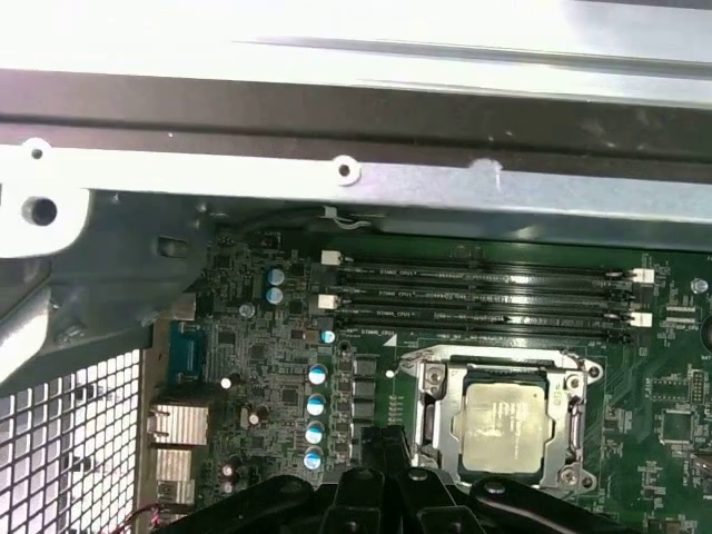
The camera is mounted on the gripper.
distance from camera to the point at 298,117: 70 mm
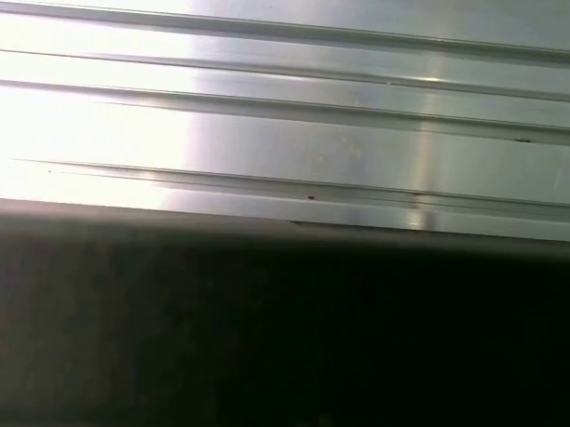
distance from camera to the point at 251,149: 195 mm
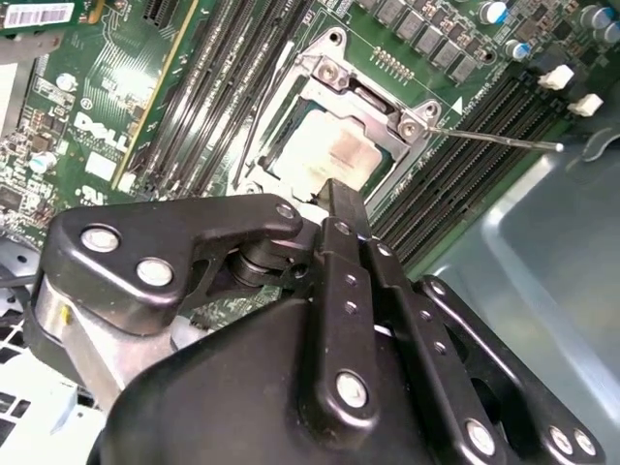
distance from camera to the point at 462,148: 191 mm
